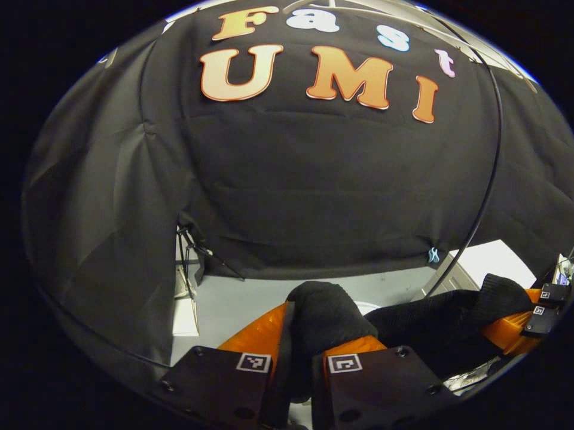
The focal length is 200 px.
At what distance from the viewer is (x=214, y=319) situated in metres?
0.990

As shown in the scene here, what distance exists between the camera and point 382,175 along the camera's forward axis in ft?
2.453

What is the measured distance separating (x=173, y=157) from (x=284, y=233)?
0.685 meters

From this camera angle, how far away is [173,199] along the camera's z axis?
798 millimetres

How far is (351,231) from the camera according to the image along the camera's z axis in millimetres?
953

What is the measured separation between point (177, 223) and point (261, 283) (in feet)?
2.349

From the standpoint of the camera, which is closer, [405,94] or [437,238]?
[405,94]

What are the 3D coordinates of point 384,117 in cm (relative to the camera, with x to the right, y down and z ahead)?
(37.5, -44.2, 59.3)

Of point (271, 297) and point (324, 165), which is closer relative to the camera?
point (324, 165)

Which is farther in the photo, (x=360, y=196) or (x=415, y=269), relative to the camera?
(x=415, y=269)

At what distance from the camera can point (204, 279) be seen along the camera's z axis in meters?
1.233

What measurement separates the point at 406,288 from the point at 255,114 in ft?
4.925

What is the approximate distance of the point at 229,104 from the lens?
58.9cm

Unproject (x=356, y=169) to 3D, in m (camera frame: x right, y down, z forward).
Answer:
(0.284, -0.218, 0.739)

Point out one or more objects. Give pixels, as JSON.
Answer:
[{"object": "black knit garment", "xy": [430, 319]}]

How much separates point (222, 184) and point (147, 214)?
0.378 metres

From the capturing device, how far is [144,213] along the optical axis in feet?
2.140

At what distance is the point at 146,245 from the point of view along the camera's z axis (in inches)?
26.98
